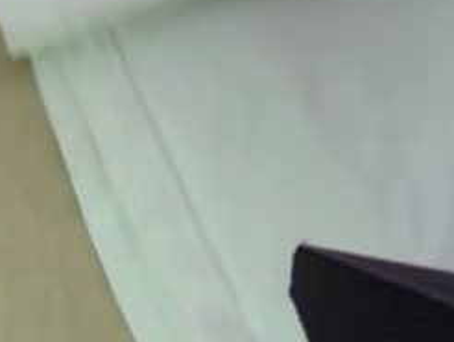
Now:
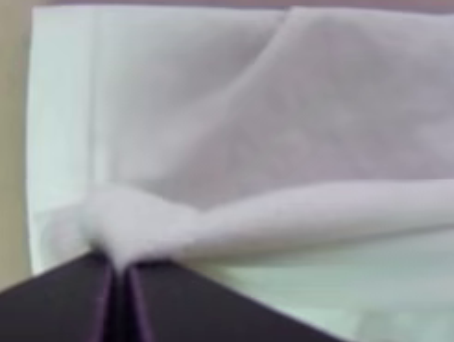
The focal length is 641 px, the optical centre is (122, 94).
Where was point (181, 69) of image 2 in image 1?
out of view
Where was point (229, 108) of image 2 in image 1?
out of view
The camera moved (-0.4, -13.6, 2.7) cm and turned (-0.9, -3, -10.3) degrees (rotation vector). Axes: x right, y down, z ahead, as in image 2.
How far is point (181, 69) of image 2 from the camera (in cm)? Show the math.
In image 1: out of view, so can't triangulate
Depth ~ 22.3 cm
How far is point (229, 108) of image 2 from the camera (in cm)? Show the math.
In image 1: out of view, so can't triangulate
Depth ~ 22.3 cm
